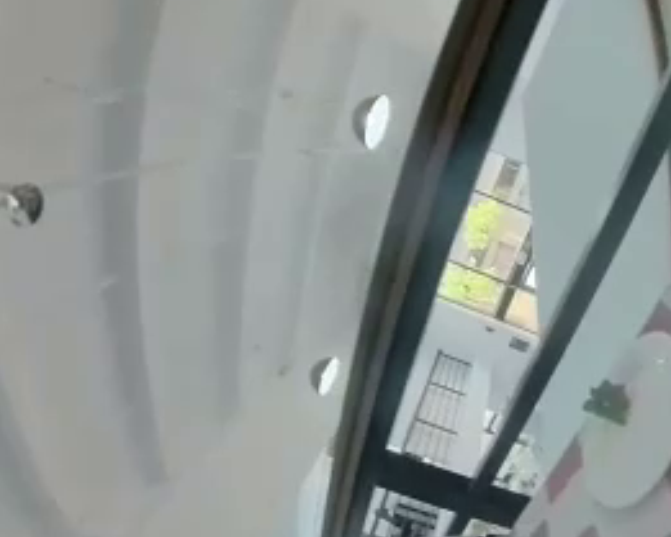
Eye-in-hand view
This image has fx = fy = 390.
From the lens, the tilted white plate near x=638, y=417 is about 25 centimetres away.
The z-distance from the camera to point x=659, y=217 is 146 centimetres.
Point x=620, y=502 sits 22 centimetres from the camera.
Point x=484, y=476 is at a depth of 55 centimetres.
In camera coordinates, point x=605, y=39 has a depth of 144 centimetres.
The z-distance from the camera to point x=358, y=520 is 67 centimetres.
